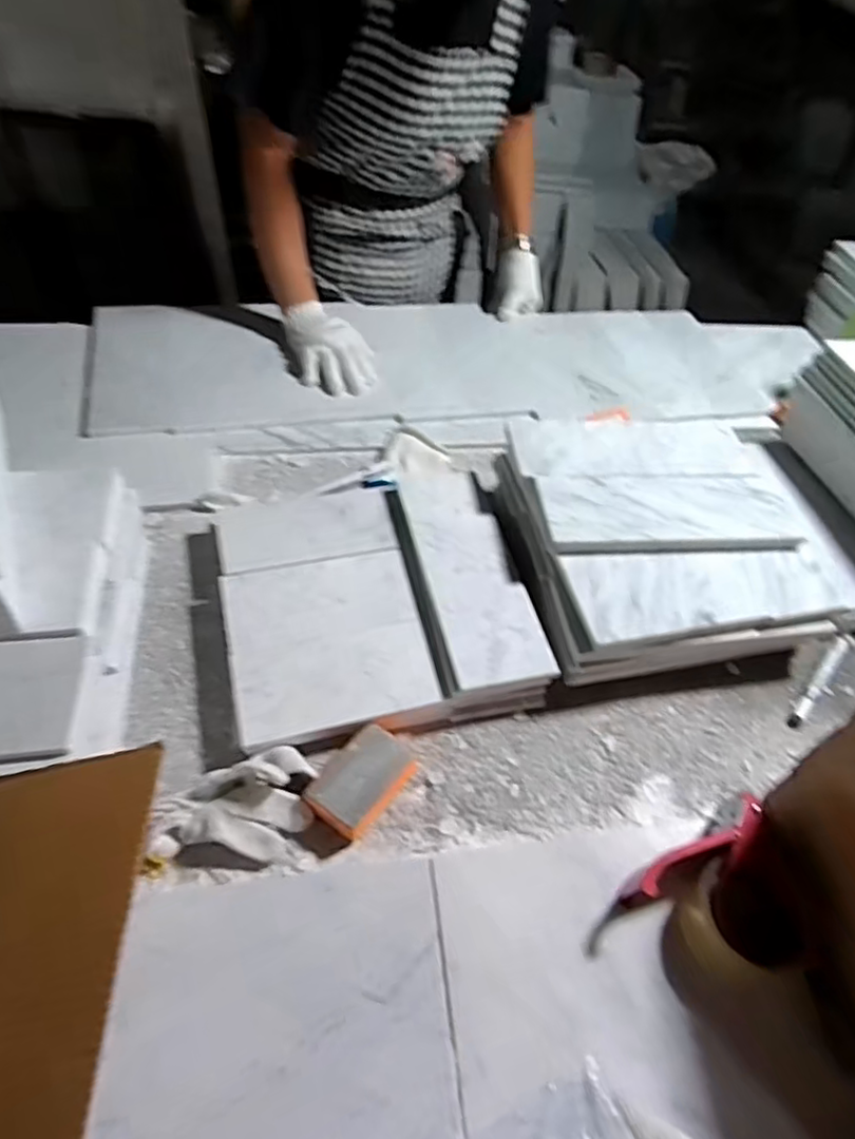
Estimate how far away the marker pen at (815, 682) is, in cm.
79.2
